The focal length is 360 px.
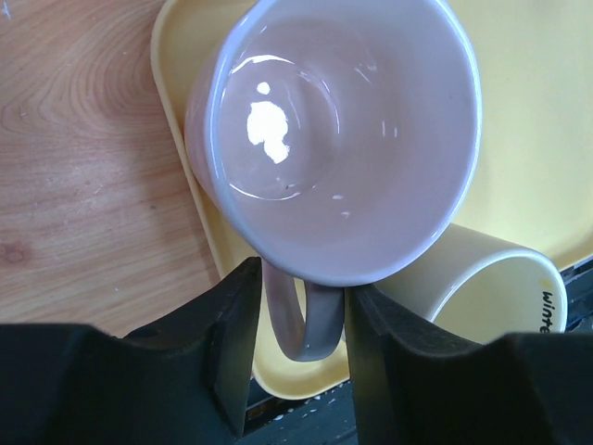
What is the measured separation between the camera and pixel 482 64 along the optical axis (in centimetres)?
21.5

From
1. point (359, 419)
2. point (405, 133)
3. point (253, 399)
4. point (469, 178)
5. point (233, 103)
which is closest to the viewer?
point (359, 419)

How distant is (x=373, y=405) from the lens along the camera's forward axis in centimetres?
7.7

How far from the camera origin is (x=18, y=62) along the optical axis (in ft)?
0.452

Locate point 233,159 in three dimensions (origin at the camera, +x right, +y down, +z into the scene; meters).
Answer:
(-0.032, -0.031, 0.168)

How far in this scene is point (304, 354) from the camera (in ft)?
0.423

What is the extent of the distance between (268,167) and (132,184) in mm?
63

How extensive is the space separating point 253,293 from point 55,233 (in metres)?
0.101

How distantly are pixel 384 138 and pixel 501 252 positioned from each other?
0.201 ft

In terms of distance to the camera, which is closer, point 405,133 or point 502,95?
point 405,133

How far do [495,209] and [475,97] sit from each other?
0.165 m

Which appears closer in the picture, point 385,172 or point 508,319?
point 385,172

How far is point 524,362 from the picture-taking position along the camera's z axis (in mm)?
32

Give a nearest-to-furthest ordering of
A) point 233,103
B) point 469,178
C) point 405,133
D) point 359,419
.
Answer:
point 359,419
point 469,178
point 405,133
point 233,103

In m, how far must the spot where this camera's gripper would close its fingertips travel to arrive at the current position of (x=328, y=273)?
0.042

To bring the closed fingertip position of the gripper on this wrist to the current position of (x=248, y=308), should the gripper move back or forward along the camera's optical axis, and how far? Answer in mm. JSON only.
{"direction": "back", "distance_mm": 38}

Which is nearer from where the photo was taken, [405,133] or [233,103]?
[405,133]

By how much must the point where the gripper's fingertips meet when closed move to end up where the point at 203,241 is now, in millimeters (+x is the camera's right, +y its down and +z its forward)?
(-49, -11, 33)

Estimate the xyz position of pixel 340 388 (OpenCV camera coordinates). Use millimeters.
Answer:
(26, 110, 243)

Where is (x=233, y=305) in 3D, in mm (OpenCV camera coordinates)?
(-18, 21, 95)

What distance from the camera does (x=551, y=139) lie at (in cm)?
25.3

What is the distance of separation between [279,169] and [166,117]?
56 mm

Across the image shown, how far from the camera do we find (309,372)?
223 mm

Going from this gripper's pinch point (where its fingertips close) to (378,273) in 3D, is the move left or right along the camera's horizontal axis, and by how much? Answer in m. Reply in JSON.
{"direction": "right", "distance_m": 0.024}

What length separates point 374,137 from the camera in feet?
0.500

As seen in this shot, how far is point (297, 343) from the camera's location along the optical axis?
13.1 cm

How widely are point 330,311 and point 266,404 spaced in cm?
13.4
